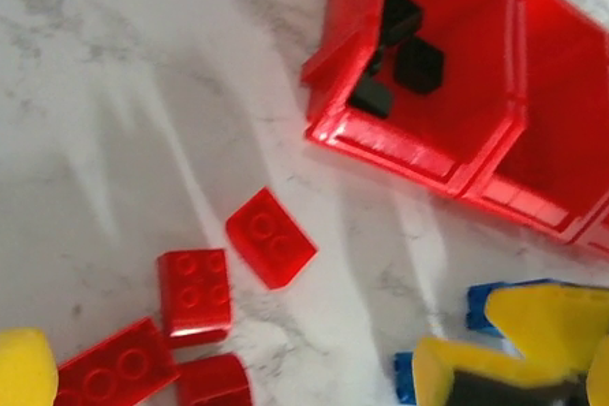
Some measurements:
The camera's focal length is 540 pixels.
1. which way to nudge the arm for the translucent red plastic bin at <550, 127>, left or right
Right for the translucent red plastic bin at <550, 127>.
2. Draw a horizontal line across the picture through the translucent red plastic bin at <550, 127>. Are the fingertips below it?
Yes.
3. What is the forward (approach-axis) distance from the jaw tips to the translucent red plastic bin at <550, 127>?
About 14in, forward only.
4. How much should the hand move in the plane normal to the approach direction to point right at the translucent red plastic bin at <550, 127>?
It's 8in right and 4in down in the gripper's frame.
